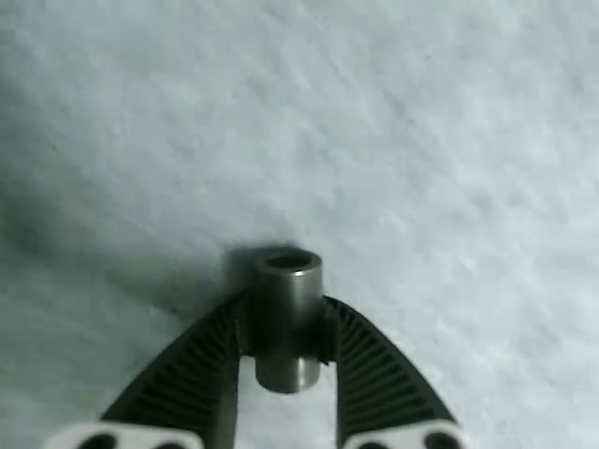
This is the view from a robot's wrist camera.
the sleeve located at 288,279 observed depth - 4 inches
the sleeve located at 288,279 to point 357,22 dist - 3 inches
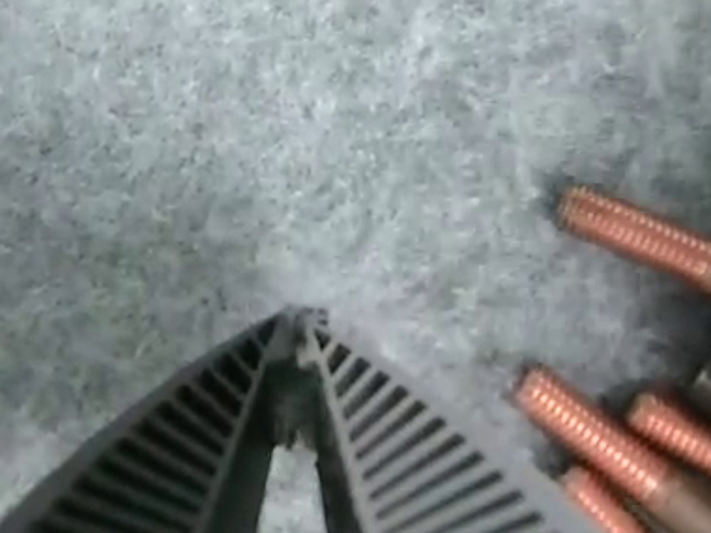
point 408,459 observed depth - 4 inches
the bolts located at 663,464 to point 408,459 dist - 3 inches
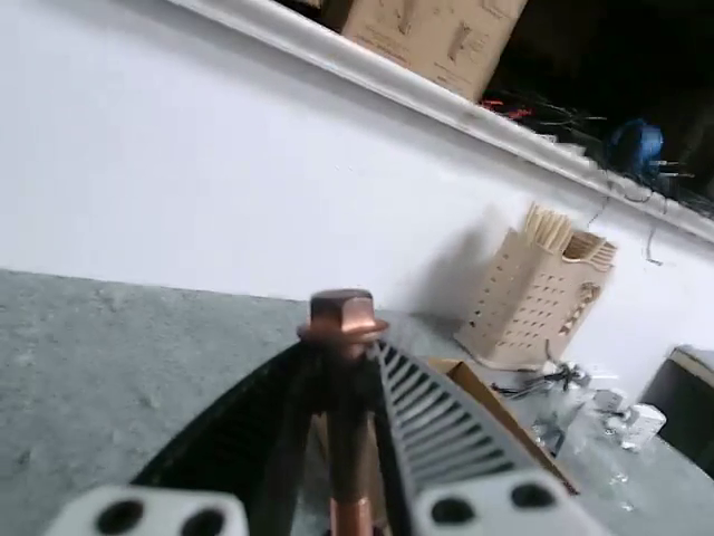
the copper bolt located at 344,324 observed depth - 5 inches
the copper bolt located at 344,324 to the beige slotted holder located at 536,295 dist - 19 inches
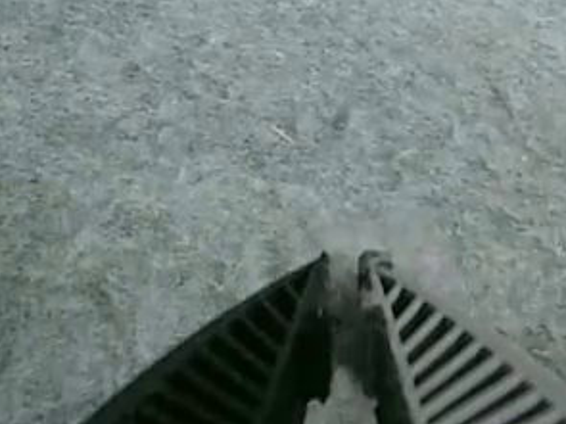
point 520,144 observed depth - 12 inches
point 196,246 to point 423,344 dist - 5 inches
